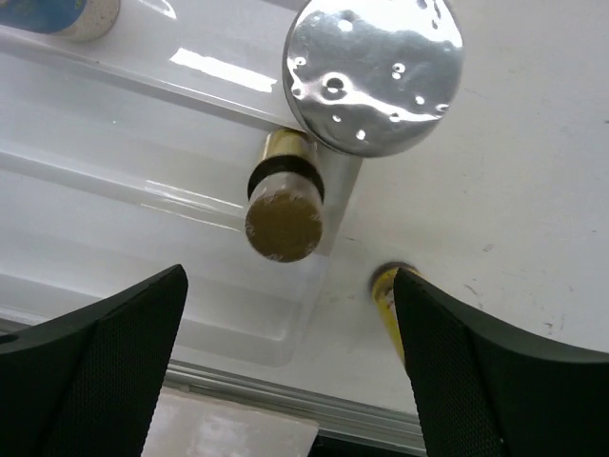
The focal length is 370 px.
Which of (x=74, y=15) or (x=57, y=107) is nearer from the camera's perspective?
(x=74, y=15)

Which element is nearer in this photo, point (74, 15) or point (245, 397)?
point (74, 15)

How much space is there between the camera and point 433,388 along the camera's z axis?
105mm

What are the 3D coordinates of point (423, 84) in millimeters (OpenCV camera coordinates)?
(38, -48, 118)

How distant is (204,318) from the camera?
0.318 meters

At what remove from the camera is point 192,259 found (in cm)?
29.9

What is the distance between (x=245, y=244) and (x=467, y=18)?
0.736ft

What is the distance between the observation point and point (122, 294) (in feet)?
0.367

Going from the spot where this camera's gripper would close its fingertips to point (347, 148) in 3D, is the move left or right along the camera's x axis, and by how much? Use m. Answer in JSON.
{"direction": "right", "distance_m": 0.021}

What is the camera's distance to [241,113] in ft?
0.859

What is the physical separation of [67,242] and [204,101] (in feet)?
0.517

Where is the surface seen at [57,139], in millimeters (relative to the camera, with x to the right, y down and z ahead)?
(-178, -68, 265)

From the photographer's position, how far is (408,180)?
285 millimetres

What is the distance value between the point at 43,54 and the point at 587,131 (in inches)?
15.31

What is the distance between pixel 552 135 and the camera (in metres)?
0.275

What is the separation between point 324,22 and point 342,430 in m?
0.369

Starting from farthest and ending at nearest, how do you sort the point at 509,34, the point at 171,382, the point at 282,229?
the point at 171,382, the point at 509,34, the point at 282,229

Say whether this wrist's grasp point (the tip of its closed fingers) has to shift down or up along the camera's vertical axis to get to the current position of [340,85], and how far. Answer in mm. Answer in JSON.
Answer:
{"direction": "up", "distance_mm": 64}

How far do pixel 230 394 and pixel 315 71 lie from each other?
0.322 m

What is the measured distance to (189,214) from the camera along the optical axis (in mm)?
286

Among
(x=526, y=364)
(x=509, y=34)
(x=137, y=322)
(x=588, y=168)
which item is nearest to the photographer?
(x=526, y=364)

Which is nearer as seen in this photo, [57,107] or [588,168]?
[57,107]

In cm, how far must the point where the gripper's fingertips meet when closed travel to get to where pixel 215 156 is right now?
15.4

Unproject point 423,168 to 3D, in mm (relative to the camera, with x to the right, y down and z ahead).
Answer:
(91, -50, 283)

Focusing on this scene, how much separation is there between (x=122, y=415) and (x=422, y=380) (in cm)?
8.7

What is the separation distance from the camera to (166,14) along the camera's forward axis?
0.788ft

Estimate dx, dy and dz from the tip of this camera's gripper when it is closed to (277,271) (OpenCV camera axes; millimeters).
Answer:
(-16, 14, 155)
